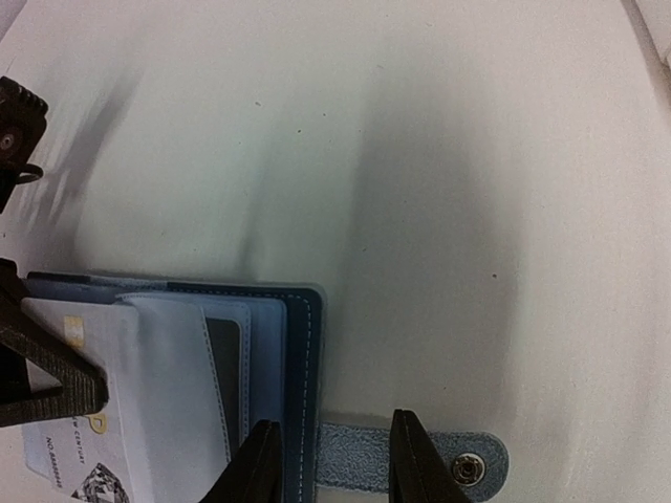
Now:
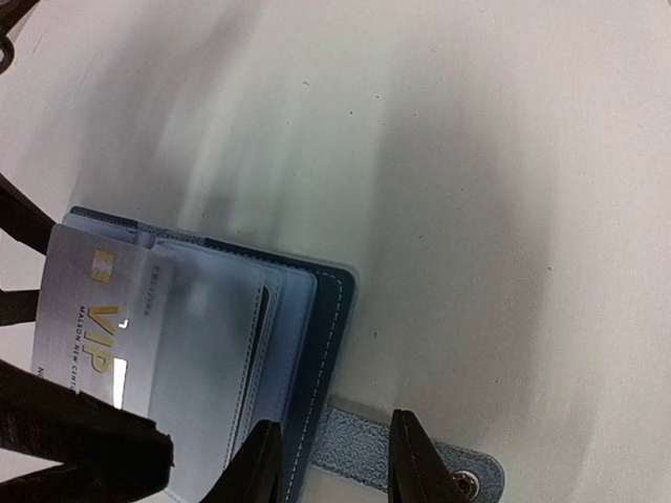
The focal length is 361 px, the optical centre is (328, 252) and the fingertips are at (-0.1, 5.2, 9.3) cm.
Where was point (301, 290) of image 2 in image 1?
[271, 318]
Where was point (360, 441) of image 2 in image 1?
[356, 450]
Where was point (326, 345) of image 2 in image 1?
[305, 364]
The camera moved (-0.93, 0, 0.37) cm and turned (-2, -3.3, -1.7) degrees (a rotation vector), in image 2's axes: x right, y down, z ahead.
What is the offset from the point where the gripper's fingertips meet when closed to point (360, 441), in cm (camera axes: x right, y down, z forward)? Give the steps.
Same point in image 1: (356, 450)
Lens distortion: too large to triangulate
Estimated depth ≈ 10.1 cm
Right of the camera ≈ 1.0 cm
Down from the camera ≈ 5.9 cm
Offset = (right, down, depth) − fingertips = (1.0, 5.9, 10.1) − (-0.1, 5.2, 9.3) = (1.1, 0.7, 0.8) cm
Between the fingers? yes
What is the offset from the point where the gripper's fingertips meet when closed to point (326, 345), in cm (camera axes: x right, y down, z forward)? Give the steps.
Same point in image 1: (305, 364)
Lens distortion: too large to triangulate
Estimated depth ≈ 10.7 cm
Right of the camera = (x − centre x) × depth / focal length = (326 − 328) × 10.7 / 361 = -0.1 cm
Down from the camera = (y − centre y) × depth / focal length = (345 − 252) × 10.7 / 361 = 2.8 cm
Offset = (right, down, depth) − fingertips = (-0.1, 2.8, 10.7) − (-0.1, 5.2, 9.3) = (0.0, -2.4, 1.4) cm
Between the fingers? no
